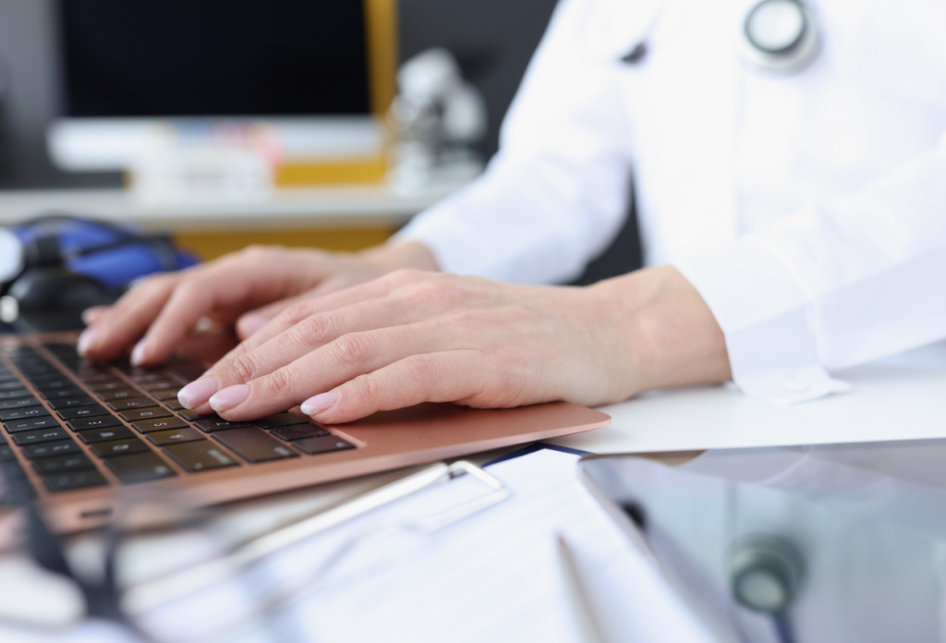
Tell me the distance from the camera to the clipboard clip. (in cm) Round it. 29
